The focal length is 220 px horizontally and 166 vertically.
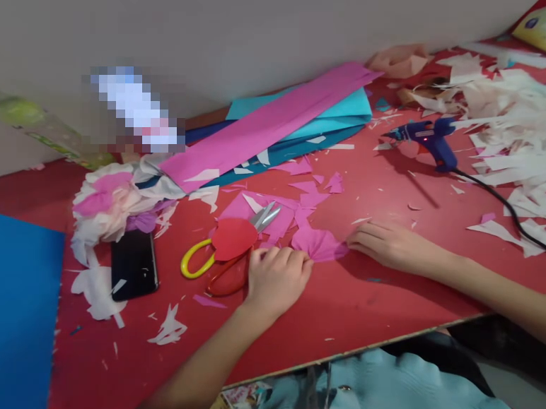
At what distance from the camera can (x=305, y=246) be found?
324mm

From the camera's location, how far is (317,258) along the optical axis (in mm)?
315

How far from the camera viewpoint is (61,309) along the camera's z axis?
1.114 ft

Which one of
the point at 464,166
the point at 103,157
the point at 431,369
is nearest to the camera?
the point at 431,369

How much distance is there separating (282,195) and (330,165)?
11.7 cm

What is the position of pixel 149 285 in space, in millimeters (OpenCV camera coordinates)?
(-194, 168, 336)

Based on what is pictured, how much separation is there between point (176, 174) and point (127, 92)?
193 mm

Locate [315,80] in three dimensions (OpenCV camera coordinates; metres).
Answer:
(0.088, -0.334, 0.496)

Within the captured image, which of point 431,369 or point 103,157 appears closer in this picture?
point 431,369

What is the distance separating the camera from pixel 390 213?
0.343m

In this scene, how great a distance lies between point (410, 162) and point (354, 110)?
0.555 feet

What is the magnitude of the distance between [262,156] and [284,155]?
42 millimetres

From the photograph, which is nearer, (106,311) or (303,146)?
(106,311)

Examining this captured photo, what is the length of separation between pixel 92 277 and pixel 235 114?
48.7 cm

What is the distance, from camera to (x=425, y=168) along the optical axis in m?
0.386

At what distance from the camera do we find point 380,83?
538 mm

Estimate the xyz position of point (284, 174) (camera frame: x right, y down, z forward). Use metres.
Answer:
(0.021, -0.073, 0.423)

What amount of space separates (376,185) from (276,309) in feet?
0.977

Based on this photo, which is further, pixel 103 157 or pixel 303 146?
pixel 103 157

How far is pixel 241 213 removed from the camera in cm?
38.1

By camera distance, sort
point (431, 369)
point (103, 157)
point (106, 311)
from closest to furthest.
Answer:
1. point (431, 369)
2. point (106, 311)
3. point (103, 157)

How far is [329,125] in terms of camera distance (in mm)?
453

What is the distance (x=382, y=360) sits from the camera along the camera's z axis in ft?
0.953
